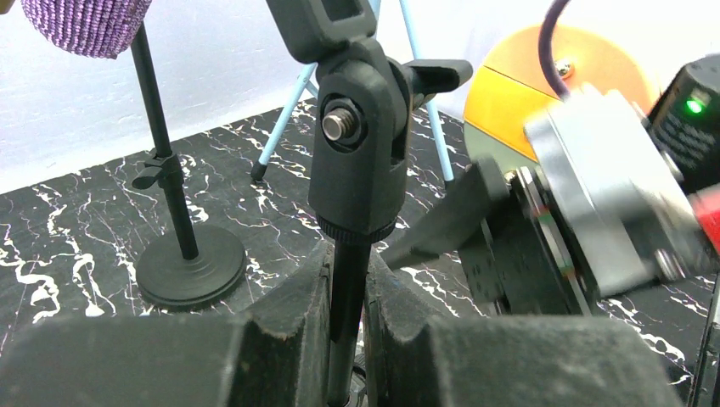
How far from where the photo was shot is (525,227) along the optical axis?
0.169 m

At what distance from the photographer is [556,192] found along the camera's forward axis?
0.120m

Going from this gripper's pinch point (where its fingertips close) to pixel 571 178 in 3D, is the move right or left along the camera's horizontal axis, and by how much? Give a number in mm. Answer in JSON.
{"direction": "right", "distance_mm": 71}

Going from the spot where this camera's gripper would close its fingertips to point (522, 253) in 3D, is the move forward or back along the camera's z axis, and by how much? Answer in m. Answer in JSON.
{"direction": "forward", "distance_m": 0.024}

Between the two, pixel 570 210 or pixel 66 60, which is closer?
pixel 570 210

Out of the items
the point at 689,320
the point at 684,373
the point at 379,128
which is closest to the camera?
the point at 379,128

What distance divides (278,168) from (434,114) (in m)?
0.243

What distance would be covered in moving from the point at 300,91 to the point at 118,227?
284 millimetres

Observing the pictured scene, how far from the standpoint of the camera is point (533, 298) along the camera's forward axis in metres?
0.171

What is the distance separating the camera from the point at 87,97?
499 millimetres

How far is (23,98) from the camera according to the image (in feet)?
1.479

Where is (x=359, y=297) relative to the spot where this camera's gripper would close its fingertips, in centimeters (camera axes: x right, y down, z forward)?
(0.4, 0.9, -3.9)

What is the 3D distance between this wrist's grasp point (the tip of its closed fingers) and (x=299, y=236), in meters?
0.315

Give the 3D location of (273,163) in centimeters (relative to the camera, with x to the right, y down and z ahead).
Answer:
(-12.4, -6.8, 57.1)

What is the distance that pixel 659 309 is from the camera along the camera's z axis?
423 mm

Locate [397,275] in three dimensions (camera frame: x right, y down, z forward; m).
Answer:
(0.051, 0.079, 0.425)

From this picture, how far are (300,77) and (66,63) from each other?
29.9 cm

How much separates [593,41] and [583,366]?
457 millimetres

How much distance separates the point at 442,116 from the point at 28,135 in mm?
677

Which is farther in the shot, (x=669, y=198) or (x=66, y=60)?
(x=66, y=60)

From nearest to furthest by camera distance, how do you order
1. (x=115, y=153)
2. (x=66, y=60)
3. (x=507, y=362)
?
1. (x=507, y=362)
2. (x=66, y=60)
3. (x=115, y=153)

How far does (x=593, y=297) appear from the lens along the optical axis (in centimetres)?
15.2

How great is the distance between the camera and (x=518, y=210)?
0.175 m

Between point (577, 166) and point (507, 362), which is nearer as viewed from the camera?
point (507, 362)

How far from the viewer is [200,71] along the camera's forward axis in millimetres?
593

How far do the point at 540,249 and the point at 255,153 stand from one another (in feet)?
1.636

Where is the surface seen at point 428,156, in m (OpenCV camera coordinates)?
(0.129, -0.087, 0.631)
